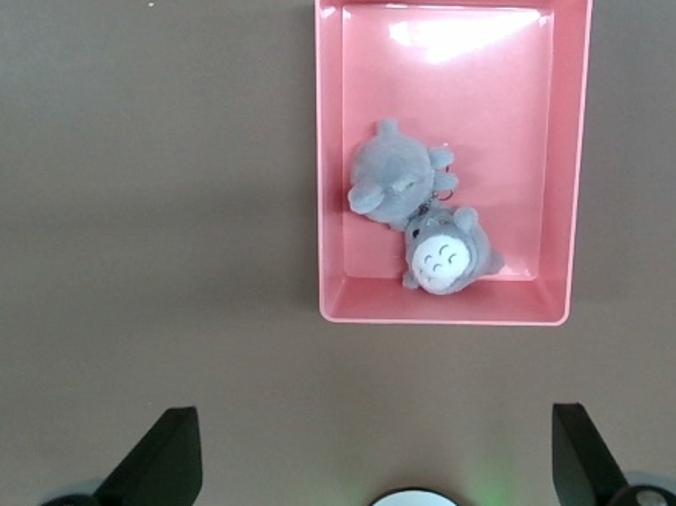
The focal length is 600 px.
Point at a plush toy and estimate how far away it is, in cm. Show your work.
Pixel: (397, 173)
Edge pixels: (379, 221), (420, 141)
Size in pixels = sqrt((420 - 379)**2 + (221 - 141)**2) = 90 px
Real size ~ 9.0 cm
Depth = focal length * real size / size in pixels = 600 * 9.0 / 90 = 60.0 cm
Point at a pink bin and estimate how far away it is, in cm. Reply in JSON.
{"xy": [476, 60], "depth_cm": 62.3}
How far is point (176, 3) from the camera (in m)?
0.613
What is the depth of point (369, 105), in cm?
63.6
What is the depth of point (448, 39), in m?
0.619
